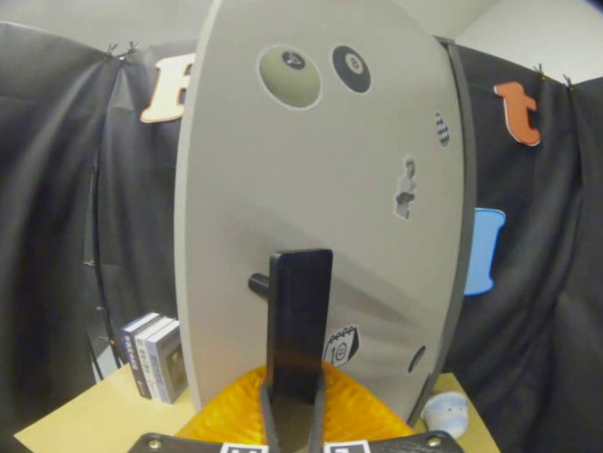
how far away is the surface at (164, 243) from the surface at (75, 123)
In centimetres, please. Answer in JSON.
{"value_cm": 50.0}
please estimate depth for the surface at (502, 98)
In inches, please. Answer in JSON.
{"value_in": 28.4}
